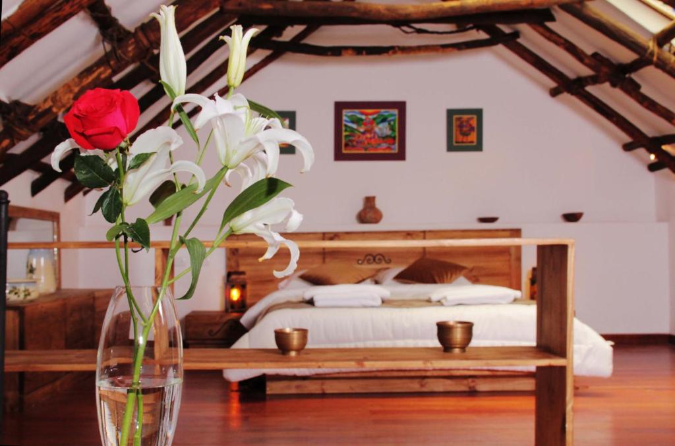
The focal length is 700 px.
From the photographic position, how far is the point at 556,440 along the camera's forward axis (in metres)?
2.01

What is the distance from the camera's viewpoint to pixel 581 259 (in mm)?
6191

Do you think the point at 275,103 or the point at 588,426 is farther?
the point at 275,103

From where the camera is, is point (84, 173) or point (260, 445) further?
point (260, 445)

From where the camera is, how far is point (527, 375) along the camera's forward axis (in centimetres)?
413

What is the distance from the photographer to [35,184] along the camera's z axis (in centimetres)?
486

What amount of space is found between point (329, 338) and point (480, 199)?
2911 millimetres

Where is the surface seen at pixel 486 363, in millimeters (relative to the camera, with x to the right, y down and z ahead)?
(406, 384, 1924)

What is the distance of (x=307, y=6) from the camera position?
4.64 metres

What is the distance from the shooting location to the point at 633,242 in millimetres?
6207

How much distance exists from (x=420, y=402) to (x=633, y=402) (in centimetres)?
118

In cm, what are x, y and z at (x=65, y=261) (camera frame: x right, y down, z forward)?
(-215, 30, 557)

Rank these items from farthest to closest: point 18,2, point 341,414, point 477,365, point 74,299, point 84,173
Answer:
point 74,299, point 341,414, point 18,2, point 477,365, point 84,173

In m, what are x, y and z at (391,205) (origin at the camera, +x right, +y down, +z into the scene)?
(0.49, -0.15, 6.36)

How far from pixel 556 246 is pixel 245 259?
434cm

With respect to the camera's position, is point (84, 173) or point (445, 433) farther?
point (445, 433)

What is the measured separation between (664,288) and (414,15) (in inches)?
134

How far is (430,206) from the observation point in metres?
6.35

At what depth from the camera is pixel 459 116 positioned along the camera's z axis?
637cm

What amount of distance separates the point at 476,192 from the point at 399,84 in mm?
1203

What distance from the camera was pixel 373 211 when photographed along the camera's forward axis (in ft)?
20.5

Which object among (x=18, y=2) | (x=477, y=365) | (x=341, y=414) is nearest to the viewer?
(x=477, y=365)

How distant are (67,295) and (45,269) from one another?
10.9 inches
